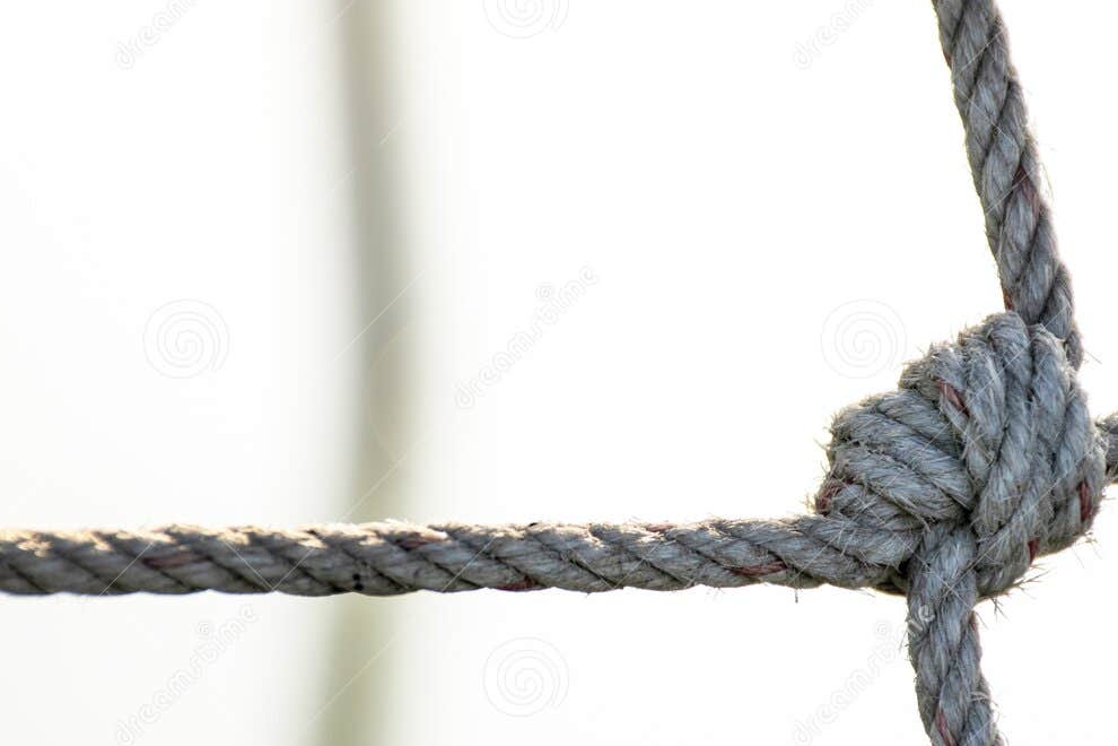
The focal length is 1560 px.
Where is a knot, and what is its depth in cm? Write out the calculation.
Location: (975, 453)
Edge pixels: (815, 496), (1090, 421)
Span in pixels = sqrt((1090 - 815)^2 + (496 - 421)^2) = 285 px
Physical span ≈ 2.5 cm
Depth = focal length * physical span / span in pixels = 1560 * 2.5 / 285 = 13.7 cm
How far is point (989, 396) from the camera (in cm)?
13.6
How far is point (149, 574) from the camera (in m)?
0.131
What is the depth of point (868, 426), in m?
0.140
